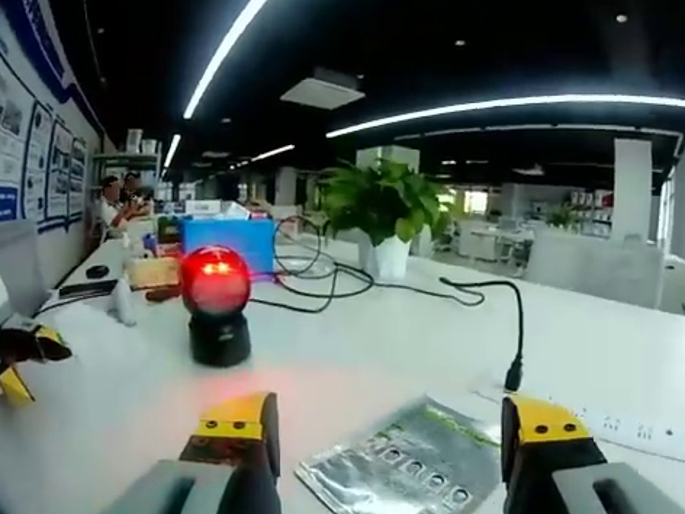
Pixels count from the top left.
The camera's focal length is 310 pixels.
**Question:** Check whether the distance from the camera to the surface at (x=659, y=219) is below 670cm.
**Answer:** yes

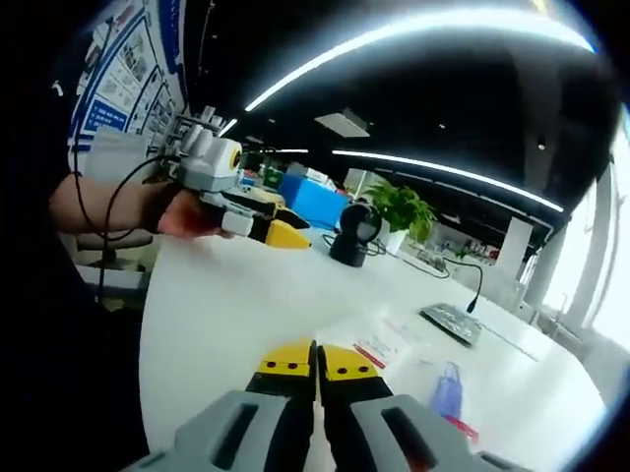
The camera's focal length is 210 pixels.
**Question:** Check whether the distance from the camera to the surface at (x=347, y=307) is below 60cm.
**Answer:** yes

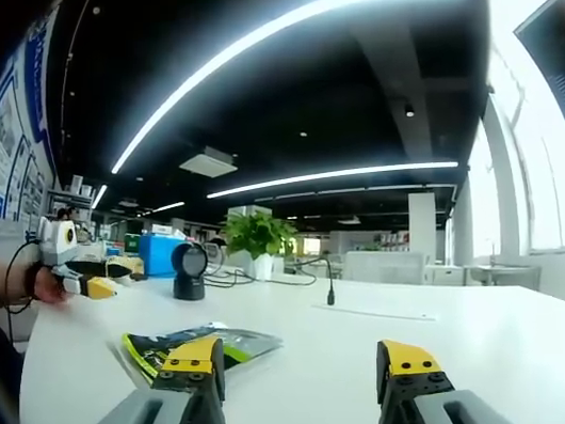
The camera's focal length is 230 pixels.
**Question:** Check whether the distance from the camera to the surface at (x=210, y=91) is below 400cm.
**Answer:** yes

